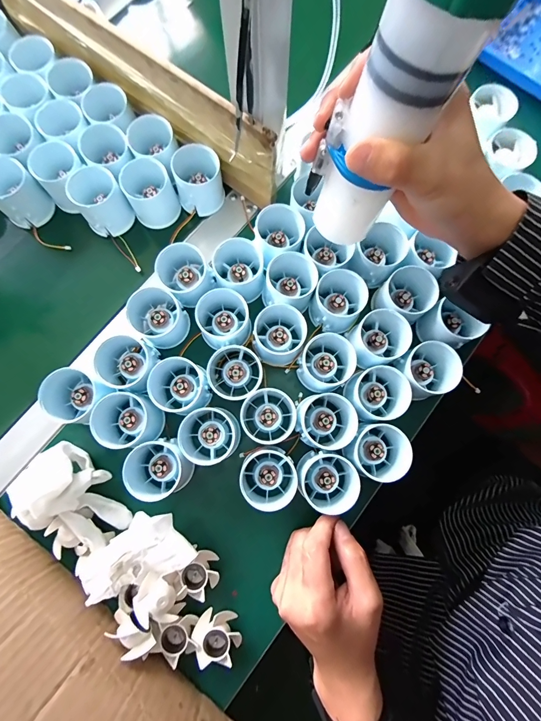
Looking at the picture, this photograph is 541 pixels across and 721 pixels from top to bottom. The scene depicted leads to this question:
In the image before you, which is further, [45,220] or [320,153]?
[45,220]

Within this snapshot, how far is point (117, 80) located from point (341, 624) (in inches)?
23.22

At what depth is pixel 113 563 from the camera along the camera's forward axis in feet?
0.981

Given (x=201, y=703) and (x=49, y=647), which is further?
(x=201, y=703)

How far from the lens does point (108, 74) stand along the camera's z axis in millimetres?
390

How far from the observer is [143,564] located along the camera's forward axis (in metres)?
0.306

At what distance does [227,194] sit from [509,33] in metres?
0.469

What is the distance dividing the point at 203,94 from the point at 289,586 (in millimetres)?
447

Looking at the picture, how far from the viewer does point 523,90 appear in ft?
1.487

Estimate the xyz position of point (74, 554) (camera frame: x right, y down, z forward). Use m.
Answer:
(-0.189, 0.188, 0.327)

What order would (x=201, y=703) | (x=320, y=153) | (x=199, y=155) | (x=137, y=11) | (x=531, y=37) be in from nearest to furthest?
(x=320, y=153) < (x=201, y=703) < (x=199, y=155) < (x=531, y=37) < (x=137, y=11)

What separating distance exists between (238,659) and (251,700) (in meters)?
0.994

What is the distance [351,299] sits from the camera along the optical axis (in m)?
0.377

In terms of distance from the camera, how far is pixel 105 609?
1.040ft

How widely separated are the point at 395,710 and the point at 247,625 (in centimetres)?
27.9

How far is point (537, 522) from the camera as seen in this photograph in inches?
18.20

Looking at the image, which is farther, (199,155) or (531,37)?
(531,37)

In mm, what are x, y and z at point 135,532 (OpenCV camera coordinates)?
(-130, 165, 326)

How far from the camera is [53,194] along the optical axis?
1.278 feet

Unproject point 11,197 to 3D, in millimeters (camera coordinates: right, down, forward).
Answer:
(-282, -178, 370)

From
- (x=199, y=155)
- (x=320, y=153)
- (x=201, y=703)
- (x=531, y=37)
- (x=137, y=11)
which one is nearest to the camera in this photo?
(x=320, y=153)

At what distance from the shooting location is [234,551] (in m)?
0.346

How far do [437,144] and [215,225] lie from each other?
27.1cm
